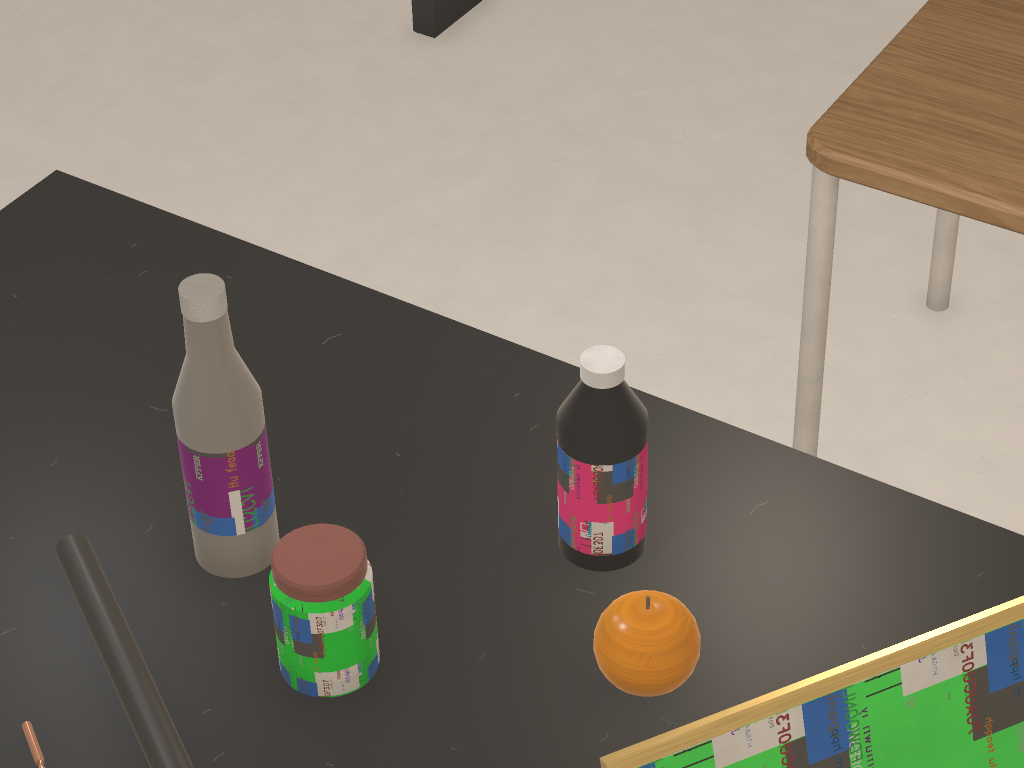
i need the depth for the jar at [324, 610]
(in m)
=> 1.44
Assess if the bottle at [222, 440] is at a larger distance from the camera than pixel [850, 720].
=> Yes.
Determine whether pixel [334, 454] is positioned farther from the camera than pixel [302, 641].
=> Yes.
Farther one, pixel [177, 121] or pixel [637, 378]?
=> pixel [177, 121]
